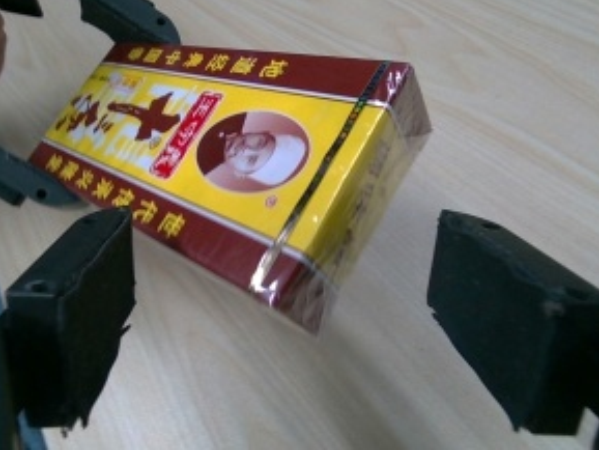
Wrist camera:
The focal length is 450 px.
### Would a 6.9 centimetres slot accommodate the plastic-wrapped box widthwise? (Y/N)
Y.

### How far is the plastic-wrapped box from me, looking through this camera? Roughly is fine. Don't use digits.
Ten centimetres.

